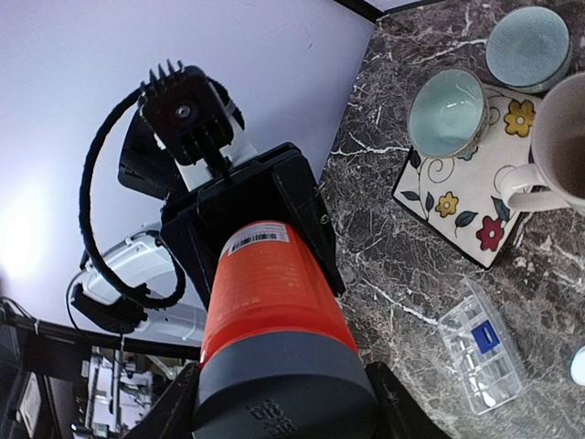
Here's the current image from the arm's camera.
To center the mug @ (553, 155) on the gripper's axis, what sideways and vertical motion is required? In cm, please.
You'd move 20 centimetres right and 6 centimetres up.
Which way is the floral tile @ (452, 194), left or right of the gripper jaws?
From what I can see, right.
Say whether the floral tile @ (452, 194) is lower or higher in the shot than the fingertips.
The floral tile @ (452, 194) is higher in the shot.
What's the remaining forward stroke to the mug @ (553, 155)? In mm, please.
Something like 111 millimetres.
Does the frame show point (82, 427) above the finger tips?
No.
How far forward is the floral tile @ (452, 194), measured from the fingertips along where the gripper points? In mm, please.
Around 283 millimetres forward.
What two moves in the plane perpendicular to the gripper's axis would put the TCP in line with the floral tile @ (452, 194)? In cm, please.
You'd move 22 centimetres right and 4 centimetres down.
